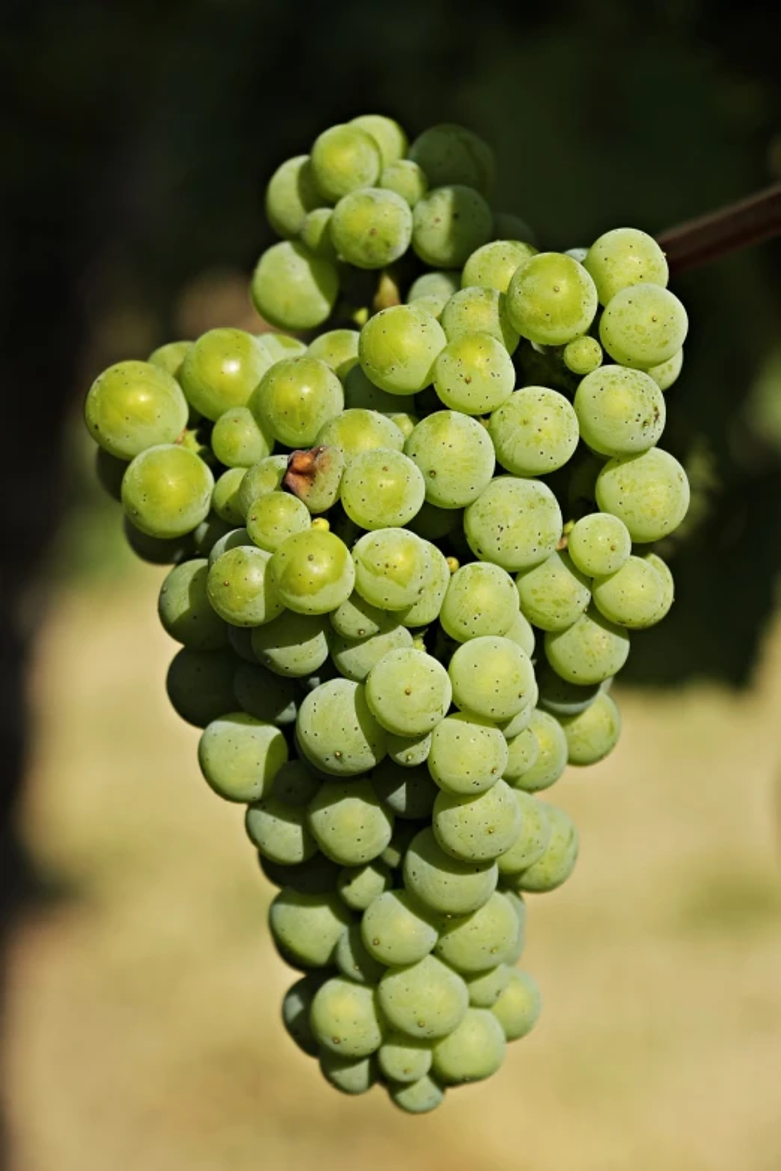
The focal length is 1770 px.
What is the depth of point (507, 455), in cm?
26.3
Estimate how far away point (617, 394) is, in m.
0.260
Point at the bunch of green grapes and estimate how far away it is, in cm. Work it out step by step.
Pixel: (407, 579)
Opposite edges: (400, 1102), (430, 130)
Size in pixels = √((430 − 400)² + (1102 − 130)²) = 972 px
True size ≈ 15.0 cm
Depth = focal length × true size / size in pixels = 1770 × 15.0 / 972 = 27.3 cm
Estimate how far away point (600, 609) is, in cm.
27.4
